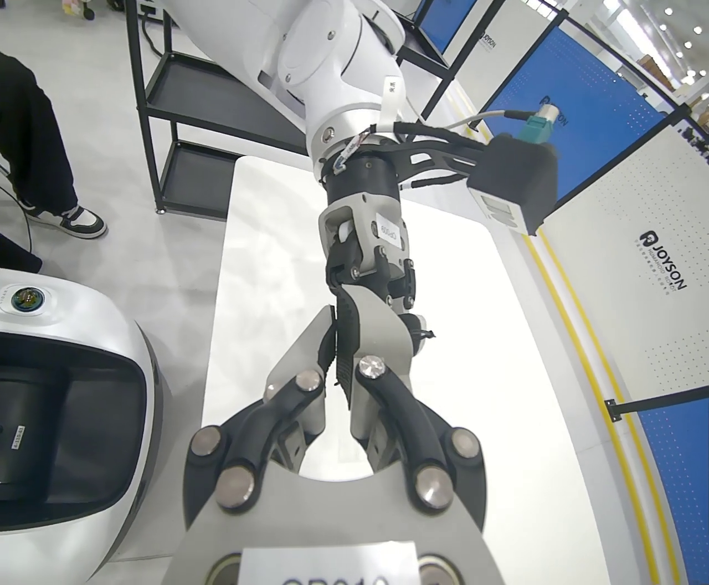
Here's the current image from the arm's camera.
Given 110 millimeters, is point (389, 65) nearer the camera than that? Write 1 for yes and 0 for no.
Answer: 0
Need to know the nearer one: point (180, 135) or point (131, 499). Tell me briefly.
Answer: That's point (131, 499).
Does the gap between the lens and point (179, 266) exceed 1800 millimeters? Write 1 for yes and 0 for no.
Answer: 0
So how far away from us is point (373, 312) in this picture? Give it in mm. Tell me briefly.
Answer: Somewhere near 96 millimeters.
What's the depth to point (121, 484)? Give it in mm. Tell me briefly.
Answer: Roughly 416 millimeters.
Find the depth of point (558, 235). Give it in mm. Tell me briefly.
Answer: I'd estimate 1588 millimeters.
